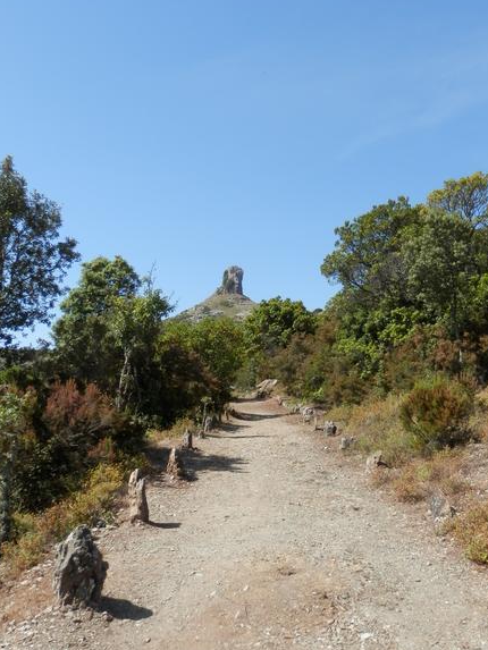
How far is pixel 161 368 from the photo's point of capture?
66.3ft

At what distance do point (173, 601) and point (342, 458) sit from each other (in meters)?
9.40

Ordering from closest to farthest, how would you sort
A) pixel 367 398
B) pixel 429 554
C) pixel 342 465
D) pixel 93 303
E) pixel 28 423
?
pixel 429 554
pixel 28 423
pixel 342 465
pixel 93 303
pixel 367 398

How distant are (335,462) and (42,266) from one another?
35.7 ft

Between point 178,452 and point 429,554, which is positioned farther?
point 178,452

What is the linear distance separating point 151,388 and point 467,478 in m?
12.3

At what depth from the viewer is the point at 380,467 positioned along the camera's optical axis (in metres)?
13.3

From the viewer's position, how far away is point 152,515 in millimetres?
11085

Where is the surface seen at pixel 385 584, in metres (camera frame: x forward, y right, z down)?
(7.40, 2.04, 3.75)

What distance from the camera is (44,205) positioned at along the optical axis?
17.1 meters

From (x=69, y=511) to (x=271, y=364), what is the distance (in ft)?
90.4

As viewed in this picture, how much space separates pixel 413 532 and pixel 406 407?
494cm

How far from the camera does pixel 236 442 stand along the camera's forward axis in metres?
20.3

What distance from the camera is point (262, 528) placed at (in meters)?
10.1

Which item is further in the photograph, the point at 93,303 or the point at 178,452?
the point at 93,303

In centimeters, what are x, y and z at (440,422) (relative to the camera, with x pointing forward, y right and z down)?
(1280, 486, 241)

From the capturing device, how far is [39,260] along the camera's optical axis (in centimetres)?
1706

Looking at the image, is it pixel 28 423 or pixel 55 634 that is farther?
pixel 28 423

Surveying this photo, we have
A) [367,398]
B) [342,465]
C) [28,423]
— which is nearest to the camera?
[28,423]

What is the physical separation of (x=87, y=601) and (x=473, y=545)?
18.7 feet

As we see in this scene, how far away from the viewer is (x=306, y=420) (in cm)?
2541

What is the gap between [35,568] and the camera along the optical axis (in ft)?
28.9

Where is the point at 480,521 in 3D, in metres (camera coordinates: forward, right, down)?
(8.53, 3.94, 3.27)
